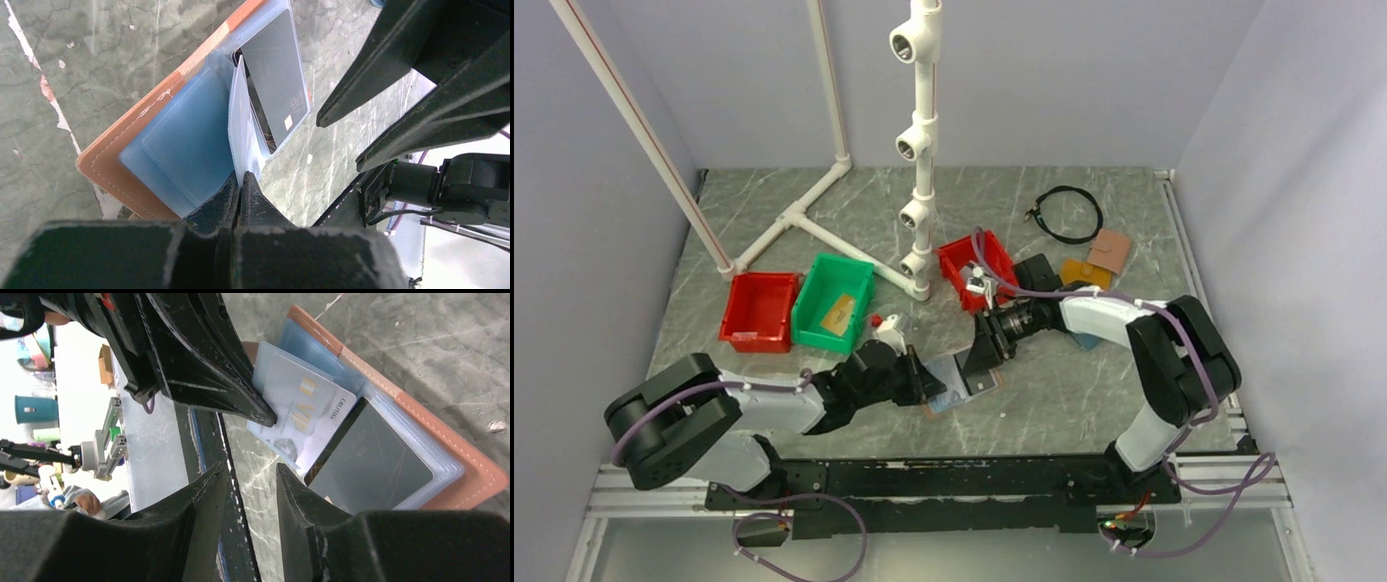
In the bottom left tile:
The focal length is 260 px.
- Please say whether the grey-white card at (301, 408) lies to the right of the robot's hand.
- Yes.
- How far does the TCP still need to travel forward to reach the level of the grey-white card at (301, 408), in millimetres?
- 42 mm.
